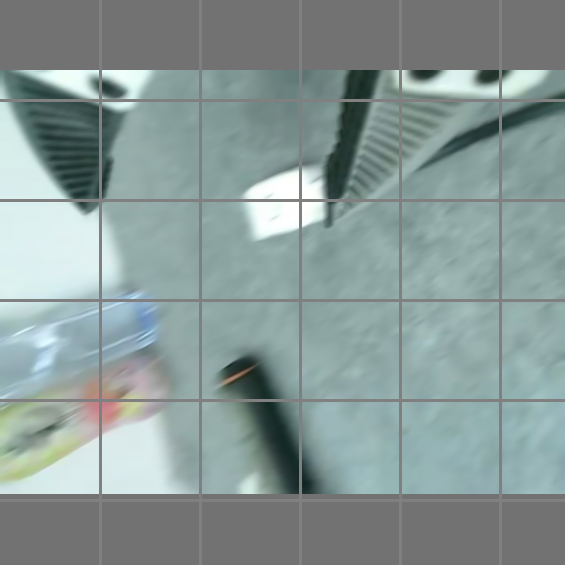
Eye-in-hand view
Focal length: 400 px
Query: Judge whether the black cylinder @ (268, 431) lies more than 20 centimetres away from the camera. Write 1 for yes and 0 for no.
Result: 1
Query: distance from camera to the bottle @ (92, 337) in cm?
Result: around 41.6 centimetres
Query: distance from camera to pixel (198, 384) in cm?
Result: around 40.6 centimetres
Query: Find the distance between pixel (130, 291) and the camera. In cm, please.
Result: around 47.0 centimetres
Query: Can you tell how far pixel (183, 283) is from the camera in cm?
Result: around 36.6 centimetres
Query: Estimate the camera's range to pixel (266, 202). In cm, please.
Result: around 22.0 centimetres
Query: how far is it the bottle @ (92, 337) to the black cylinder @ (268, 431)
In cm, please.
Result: around 23.5 centimetres
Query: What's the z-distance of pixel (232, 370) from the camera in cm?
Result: around 29.6 centimetres
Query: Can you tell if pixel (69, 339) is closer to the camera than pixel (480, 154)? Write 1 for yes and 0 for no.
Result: 0
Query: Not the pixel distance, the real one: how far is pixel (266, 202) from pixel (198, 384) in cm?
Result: around 25.1 centimetres
